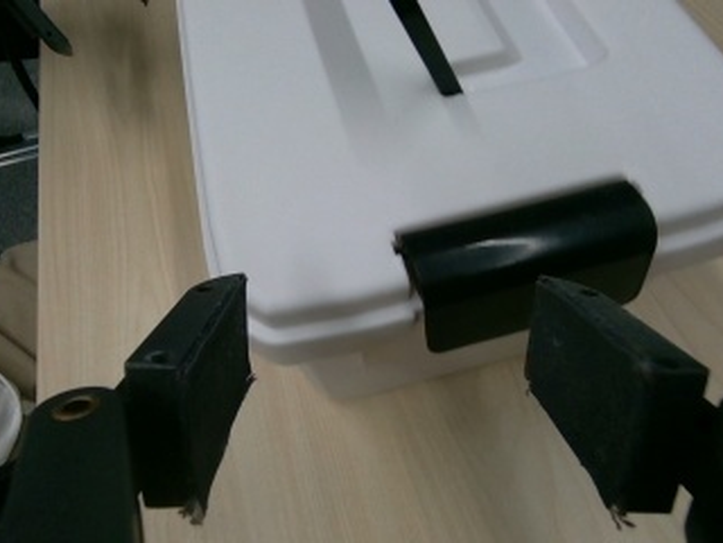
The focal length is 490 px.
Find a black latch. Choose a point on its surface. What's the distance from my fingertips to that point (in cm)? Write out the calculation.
Where the fingertips would meet: at (379, 300), depth ≈ 11.2 cm
Black latch: at (579, 236), depth ≈ 13.5 cm
Forward = object depth - fingertip depth = 13.5 - 11.2 = 2.3 cm
Right of the fingertips ≈ 5.7 cm
Down from the fingertips ≈ -1.6 cm
Total distance = √(forward² + right² + down²) = √(2.3² + 5.7² + (-1.6)²) = 6.4 cm
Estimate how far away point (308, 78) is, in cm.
17.1
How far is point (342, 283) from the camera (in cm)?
13.4
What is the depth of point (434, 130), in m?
0.156
